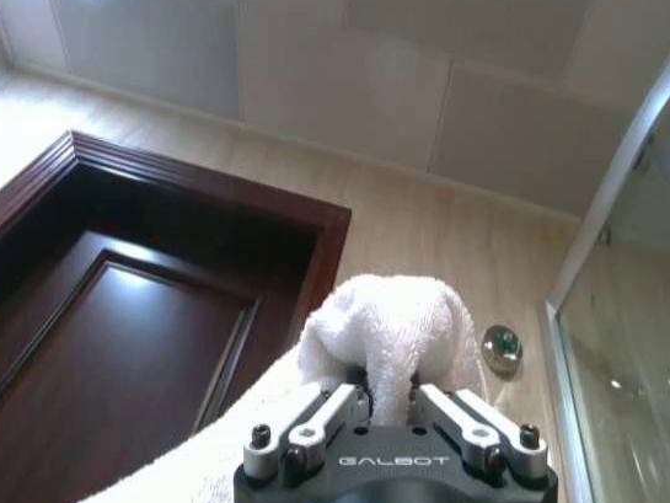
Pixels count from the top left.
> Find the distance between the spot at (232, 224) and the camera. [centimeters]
104.1 centimeters, roughly.
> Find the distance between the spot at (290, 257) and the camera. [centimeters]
103.9 centimeters, roughly.
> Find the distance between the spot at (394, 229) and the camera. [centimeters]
104.3 centimeters, roughly.
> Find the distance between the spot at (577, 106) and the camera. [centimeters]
97.4 centimeters, roughly.
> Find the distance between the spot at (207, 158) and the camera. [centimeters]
115.3 centimeters, roughly.
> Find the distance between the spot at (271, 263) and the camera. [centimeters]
105.3 centimeters, roughly.
